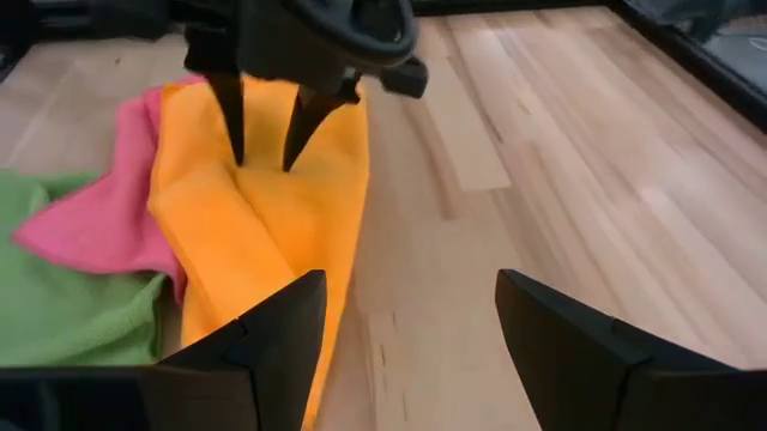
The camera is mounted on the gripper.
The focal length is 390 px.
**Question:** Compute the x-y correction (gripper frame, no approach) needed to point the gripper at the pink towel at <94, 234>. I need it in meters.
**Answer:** left by 0.186 meters, down by 0.037 meters

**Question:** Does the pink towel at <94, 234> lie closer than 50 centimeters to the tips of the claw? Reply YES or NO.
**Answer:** YES

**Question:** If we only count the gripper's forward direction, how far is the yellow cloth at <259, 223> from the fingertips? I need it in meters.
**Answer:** 0.126 meters

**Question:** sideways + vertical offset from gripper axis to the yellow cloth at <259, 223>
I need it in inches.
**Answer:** left by 3.4 inches, down by 1.2 inches

